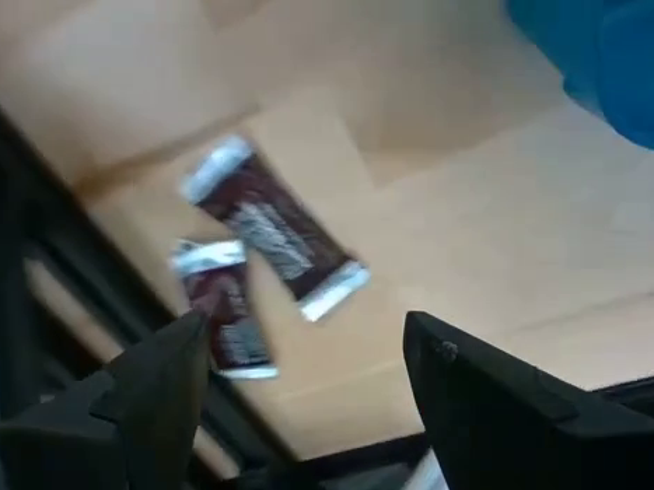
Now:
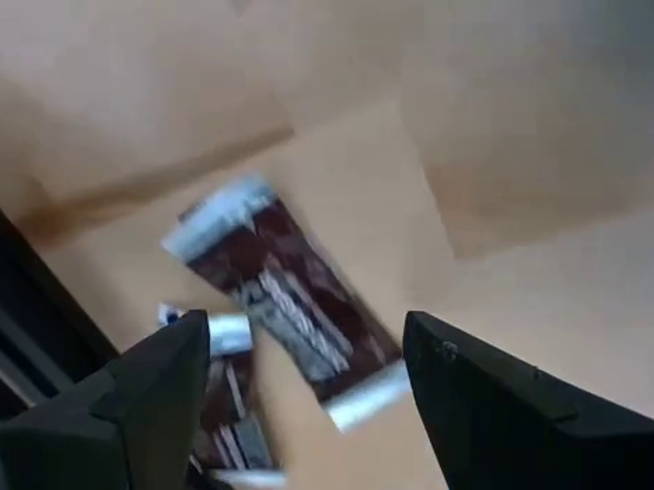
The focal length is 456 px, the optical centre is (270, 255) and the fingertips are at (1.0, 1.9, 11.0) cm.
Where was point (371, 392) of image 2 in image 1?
[334, 288]
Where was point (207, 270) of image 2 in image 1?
[210, 207]
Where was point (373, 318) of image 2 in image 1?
[326, 233]
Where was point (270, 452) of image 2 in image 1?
[265, 347]
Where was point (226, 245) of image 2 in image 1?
[222, 189]
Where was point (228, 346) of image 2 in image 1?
[228, 261]
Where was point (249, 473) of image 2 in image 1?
[250, 369]
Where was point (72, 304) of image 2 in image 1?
[111, 243]
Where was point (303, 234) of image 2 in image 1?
[274, 177]
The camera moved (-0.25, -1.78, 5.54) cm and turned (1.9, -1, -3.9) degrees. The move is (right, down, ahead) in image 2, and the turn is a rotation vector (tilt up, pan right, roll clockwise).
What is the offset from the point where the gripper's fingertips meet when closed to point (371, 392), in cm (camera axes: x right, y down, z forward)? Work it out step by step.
Match in image 1: (334, 288)
Lens distortion: small
Without the rotation = (334, 288) rotated by (-1.9, 1, 3.9) degrees = (339, 308)
Disparity in y = 308 - 392 = -84 px
Pixels from centre = 308 - 255 = 53 px
Depth = (focal length × move down - pixels from centre × move ahead) / disparity = (456 × (-1.78) - 53 × 5.54) / (-84) = (-811.68 - 293.62) / (-84) = -1105.3 / (-84) = 13.2 cm
Right of the camera = (x - centre x) × depth / focal length = (371 - 270) × 13.2 / 456 = 2.9 cm
Down from the camera = (y - centre y) × depth / focal length = (392 - 255) × 13.2 / 456 = 4.0 cm
Offset = (right, down, depth) - fingertips = (2.9, 4.0, 13.2) - (1.0, 1.9, 11.0) = (1.9, 2.1, 2.2) cm
Between the fingers? no
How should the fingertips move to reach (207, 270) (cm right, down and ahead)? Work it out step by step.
Match in image 1: (210, 207)
Lens distortion: small
Without the rotation = (210, 207) rotated by (-1.9, 1, 3.9) degrees = (221, 219)
Disparity in y = 219 - 270 = -51 px
Pixels from centre = 219 - 255 = -36 px
Depth = (focal length × move down - pixels from centre × move ahead) / disparity = (456 × (-1.78) - (-36) × 5.54) / (-51) = (-811.68 - (-199.44)) / (-51) = -612.24 / (-51) = 12.0 cm
Right of the camera = (x - centre x) × depth / focal length = (207 - 270) × 12.0 / 456 = -1.7 cm
Down from the camera = (y - centre y) × depth / focal length = (270 - 255) × 12.0 / 456 = 0.4 cm
Offset = (right, down, depth) - fingertips = (-1.7, 0.4, 12.0) - (1.0, 1.9, 11.0) = (-2.7, -1.5, 1.0) cm
Between the fingers? maybe
